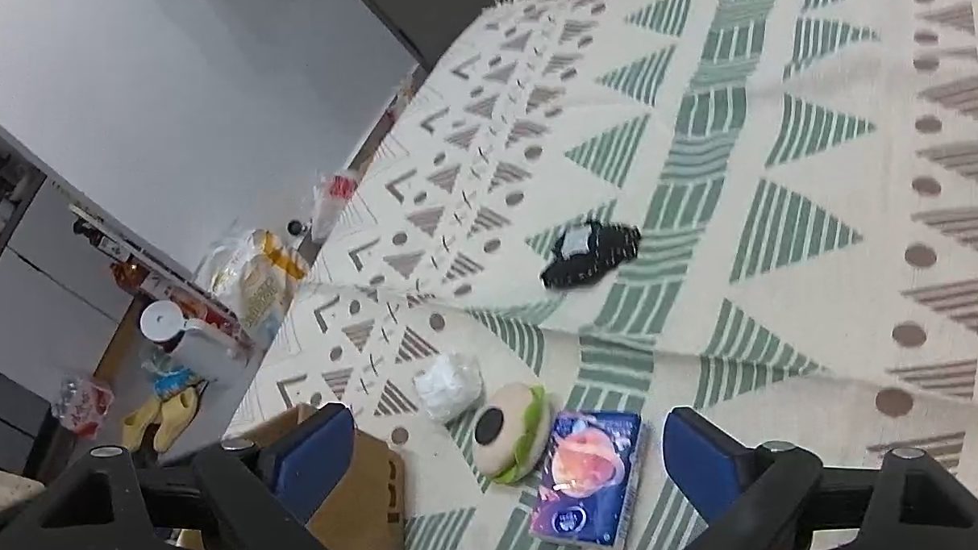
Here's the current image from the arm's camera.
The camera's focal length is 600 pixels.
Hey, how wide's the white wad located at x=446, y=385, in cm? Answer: Roughly 4.6 centimetres.
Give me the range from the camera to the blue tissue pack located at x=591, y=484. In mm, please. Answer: Roughly 292 millimetres.
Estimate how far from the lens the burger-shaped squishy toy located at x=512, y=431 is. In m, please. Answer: Roughly 0.336 metres.
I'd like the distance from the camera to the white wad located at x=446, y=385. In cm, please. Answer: Roughly 39.4 centimetres.
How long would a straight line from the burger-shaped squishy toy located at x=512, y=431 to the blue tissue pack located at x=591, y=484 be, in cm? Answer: Roughly 6.2 centimetres.
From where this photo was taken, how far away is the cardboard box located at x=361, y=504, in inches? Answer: Roughly 14.1 inches.
